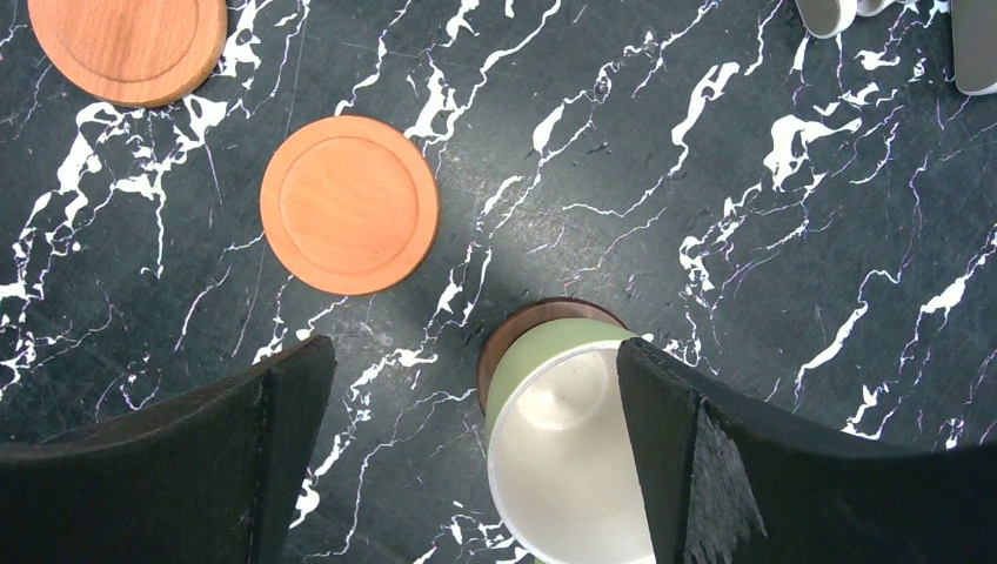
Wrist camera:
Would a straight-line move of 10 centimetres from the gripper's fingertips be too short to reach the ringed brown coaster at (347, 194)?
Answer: Yep
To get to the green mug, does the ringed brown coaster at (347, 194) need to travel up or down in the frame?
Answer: down
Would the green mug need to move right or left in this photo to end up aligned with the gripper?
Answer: left
